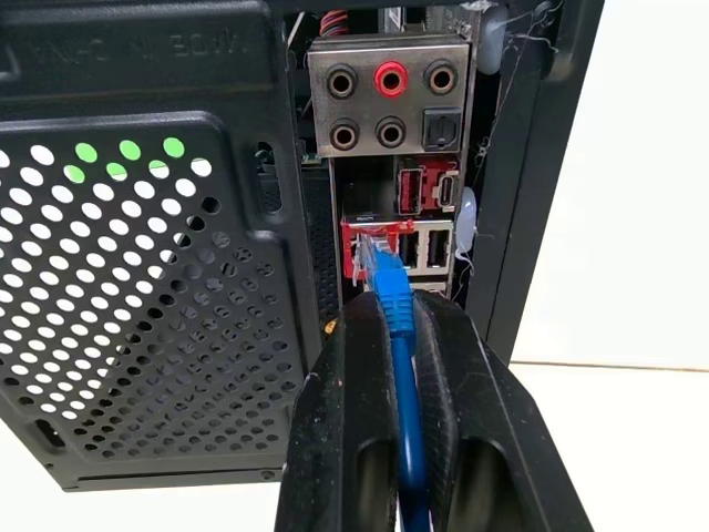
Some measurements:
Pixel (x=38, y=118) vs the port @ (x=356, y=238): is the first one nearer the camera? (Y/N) Y
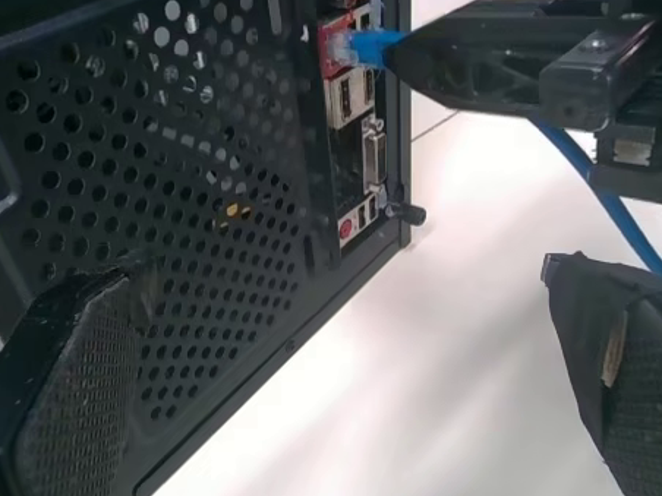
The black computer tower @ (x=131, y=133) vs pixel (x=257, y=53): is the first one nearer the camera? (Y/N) Y
